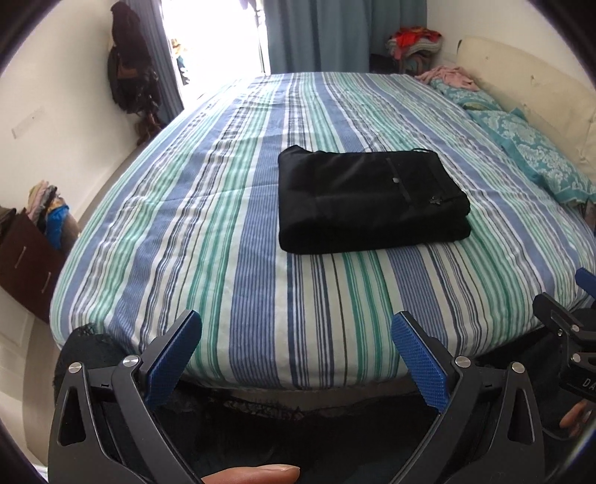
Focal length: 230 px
Operator: Point (281, 338) further away than point (116, 167)? Yes or no?
Robot: no
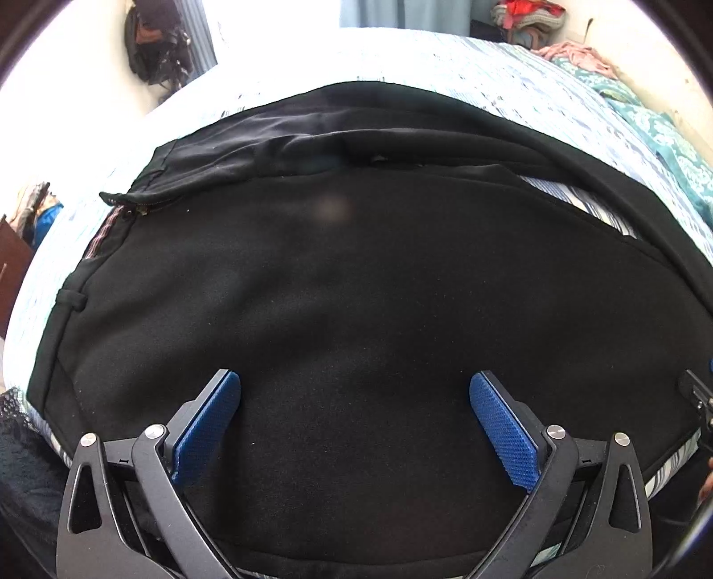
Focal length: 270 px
Operator: Point (528, 107) further away than point (392, 495)? Yes or no?
Robot: yes
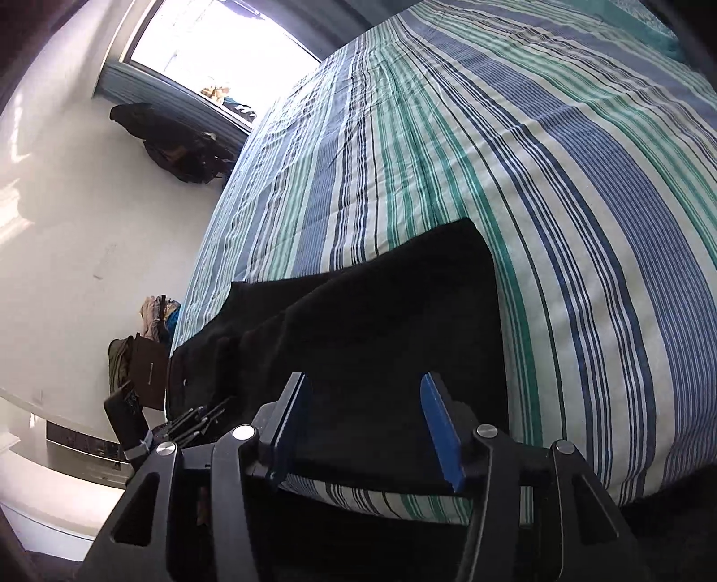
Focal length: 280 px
Operator: Point (444, 459) further away than point (520, 190)? Yes or no?
Robot: no
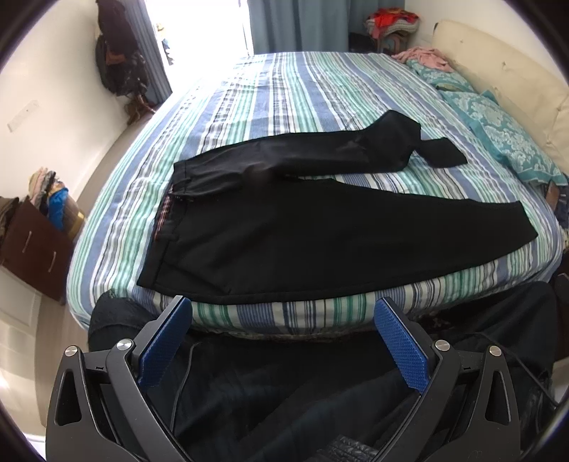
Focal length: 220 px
Operator: Point (313, 172) further away than point (203, 376)? Yes or no?
Robot: yes
